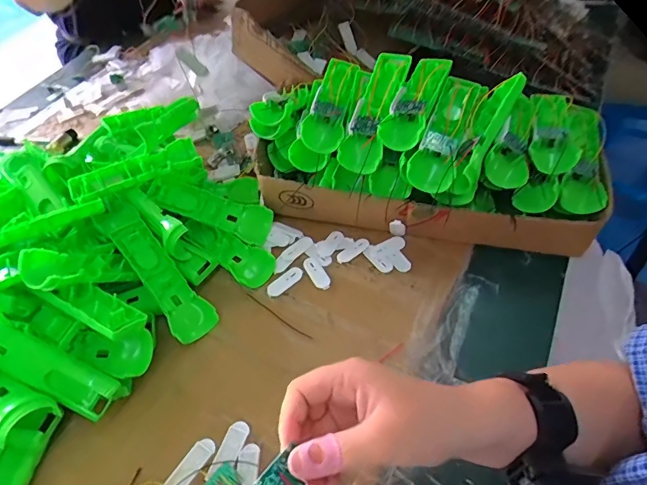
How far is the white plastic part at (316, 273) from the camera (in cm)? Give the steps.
Opposite edges: (306, 258), (327, 289)
True span: about 4.7 cm
Apparent span = sqrt((327 - 306)^2 + (289 - 258)^2) = 37 px
Focal length: about 430 px
Depth = focal length * true span / apparent span = 430 * 4.7 / 37 = 54.6 cm
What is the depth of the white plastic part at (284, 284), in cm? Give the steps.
Opposite edges: (267, 295), (301, 269)
True span: about 5.2 cm
Apparent span = sqrt((301 - 267)^2 + (295 - 269)^2) = 43 px
Depth = focal length * true span / apparent span = 430 * 5.2 / 43 = 52.0 cm
